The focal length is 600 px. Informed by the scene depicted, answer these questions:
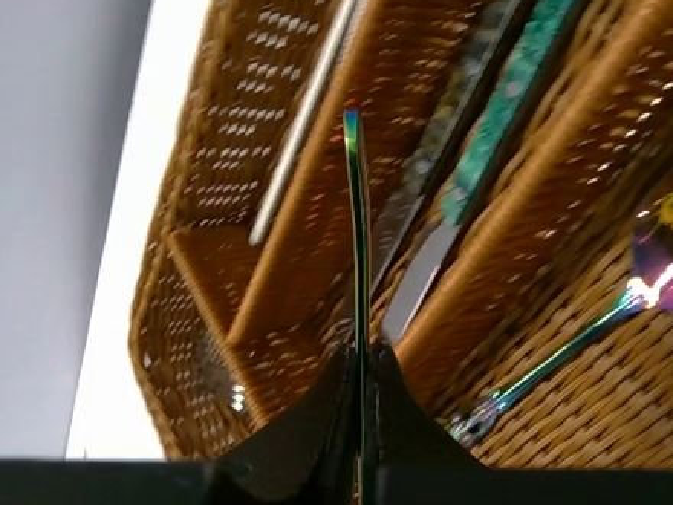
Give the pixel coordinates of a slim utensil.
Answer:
(360, 224)

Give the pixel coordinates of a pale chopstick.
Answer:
(318, 86)

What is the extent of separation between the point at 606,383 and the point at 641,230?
0.064 metres

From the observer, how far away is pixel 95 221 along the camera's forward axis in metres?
0.655

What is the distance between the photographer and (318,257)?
0.296 m

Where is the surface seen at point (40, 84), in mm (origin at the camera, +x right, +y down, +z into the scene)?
(-247, -140, 535)

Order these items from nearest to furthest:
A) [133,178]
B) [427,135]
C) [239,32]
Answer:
[427,135], [239,32], [133,178]

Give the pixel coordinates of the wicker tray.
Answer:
(193, 300)

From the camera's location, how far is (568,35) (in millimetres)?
206

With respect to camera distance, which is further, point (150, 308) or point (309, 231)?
point (150, 308)

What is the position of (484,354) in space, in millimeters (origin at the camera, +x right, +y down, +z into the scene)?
(62, 43, 246)

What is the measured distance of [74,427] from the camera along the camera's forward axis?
83.7 cm

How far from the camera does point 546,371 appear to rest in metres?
0.221

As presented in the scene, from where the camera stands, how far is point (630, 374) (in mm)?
195

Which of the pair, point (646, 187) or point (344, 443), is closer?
point (344, 443)

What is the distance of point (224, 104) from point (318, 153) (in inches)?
4.12

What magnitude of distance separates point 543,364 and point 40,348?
67.2 cm

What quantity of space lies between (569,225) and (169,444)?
0.307 m

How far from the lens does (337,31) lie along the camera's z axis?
0.998 feet

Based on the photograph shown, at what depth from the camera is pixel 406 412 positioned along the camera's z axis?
98 millimetres
